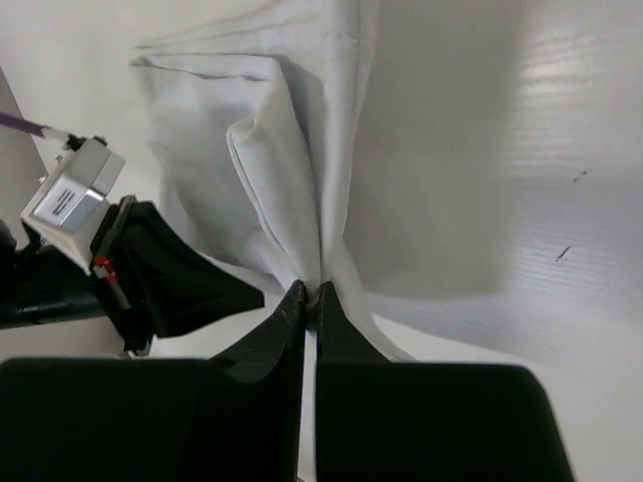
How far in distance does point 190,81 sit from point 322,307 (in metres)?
0.246

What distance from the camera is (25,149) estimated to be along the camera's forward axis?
2.179 feet

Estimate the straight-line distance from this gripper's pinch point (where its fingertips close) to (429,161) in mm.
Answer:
95

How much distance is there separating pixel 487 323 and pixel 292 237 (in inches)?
5.30

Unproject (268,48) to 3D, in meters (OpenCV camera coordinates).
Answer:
(-0.037, -0.113, 0.233)

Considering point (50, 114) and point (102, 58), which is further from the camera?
point (50, 114)

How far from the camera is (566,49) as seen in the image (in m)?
0.146

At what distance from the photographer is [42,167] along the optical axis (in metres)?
0.683

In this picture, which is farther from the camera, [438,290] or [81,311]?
[81,311]

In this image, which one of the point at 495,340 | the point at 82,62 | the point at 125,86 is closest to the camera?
the point at 495,340

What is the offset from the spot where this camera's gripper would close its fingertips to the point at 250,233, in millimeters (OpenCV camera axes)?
(-58, -23, 169)

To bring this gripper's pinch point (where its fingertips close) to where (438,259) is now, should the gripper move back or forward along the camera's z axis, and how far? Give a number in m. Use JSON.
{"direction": "forward", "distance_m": 0.071}

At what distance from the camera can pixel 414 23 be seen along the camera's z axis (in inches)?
6.97

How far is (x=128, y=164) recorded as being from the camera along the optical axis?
0.425m

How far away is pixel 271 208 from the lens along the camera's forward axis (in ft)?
0.454

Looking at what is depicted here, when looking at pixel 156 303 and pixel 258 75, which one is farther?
pixel 156 303

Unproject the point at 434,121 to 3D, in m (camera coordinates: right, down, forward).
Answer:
(0.050, -0.056, 0.189)

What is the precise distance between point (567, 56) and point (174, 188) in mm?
316

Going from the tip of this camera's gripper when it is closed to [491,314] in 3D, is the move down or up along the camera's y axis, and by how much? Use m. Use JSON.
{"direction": "down", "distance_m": 0.022}

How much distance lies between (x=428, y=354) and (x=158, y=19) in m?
0.309

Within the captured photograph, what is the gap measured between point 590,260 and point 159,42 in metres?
0.321

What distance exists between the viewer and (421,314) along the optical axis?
0.244 m

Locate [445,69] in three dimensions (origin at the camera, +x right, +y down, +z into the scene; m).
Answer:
(0.052, -0.076, 0.176)

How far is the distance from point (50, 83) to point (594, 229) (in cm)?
58.1

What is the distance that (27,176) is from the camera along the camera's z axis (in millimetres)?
669

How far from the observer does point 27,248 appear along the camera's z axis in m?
0.270

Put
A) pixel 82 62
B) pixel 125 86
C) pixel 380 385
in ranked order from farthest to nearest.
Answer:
pixel 82 62, pixel 125 86, pixel 380 385
